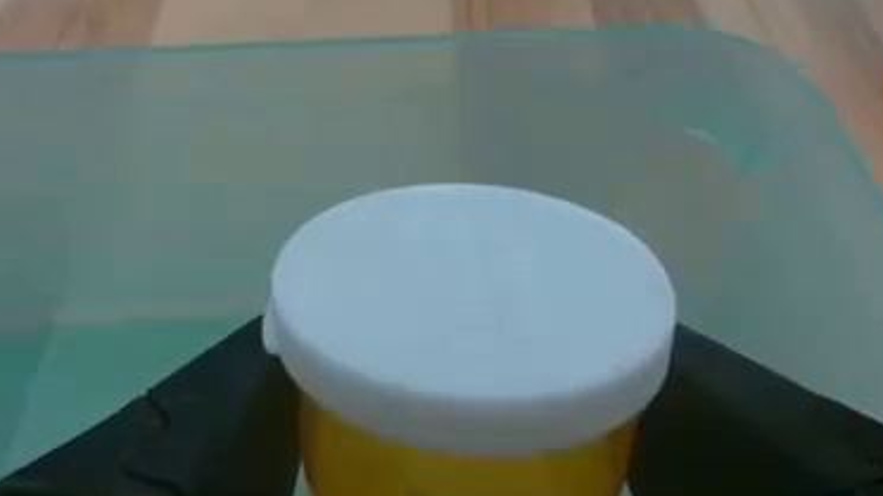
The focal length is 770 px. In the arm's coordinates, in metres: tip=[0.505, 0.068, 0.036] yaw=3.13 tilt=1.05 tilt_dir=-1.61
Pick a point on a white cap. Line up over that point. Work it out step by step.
White cap: at (471, 309)
Where the gripper would land: (459, 328)
Gap right in the picture ≈ -0.003 m
Gap up in the picture ≈ -0.014 m, ignoring height (the point only appears above the landing spot because of the viewpoint)
Picture right, in the arm's axes = (cos(yaw), sin(yaw)) = (cos(3.13), sin(3.13)) = (-1.000, 0.012)
Picture up, in the arm's axes = (-sin(yaw), cos(yaw)) = (-0.012, -1.000)
Move = gap right × picture right + gap up × picture up = -0.003 × (-1.000, 0.012) + (-0.014) × (-0.012, -1.000) = (0.003, 0.014) m
Goal = tip + move = (0.505, 0.068) + (0.003, 0.014) = (0.508, 0.082) m
Distance to move = √(0.003² + 0.014²) = 0.014 m
Lined up already (within 0.02 m)? 0.014 < 0.02, so yes
